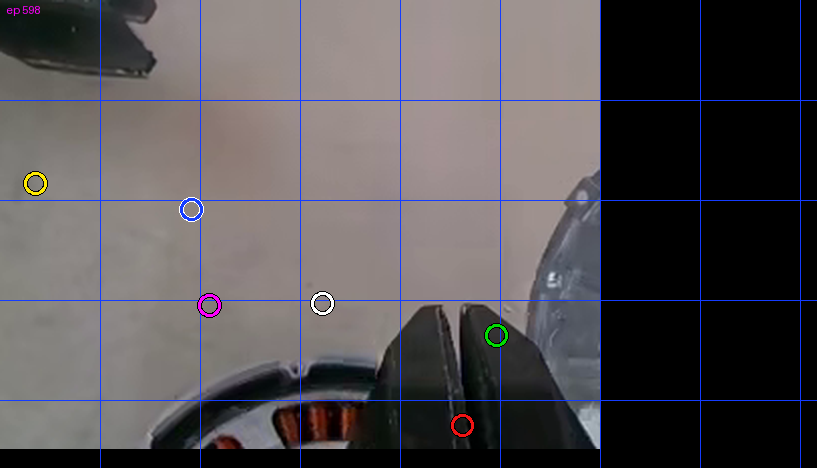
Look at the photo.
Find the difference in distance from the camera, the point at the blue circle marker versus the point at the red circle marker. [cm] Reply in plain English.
Estimated 14.9 cm.
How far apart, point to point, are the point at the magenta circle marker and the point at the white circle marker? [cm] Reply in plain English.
Estimated: 2.9 cm.
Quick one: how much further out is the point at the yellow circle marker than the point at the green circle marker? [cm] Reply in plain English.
Close to 13.8 cm.
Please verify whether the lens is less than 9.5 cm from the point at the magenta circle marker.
No
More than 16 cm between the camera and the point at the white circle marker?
Yes
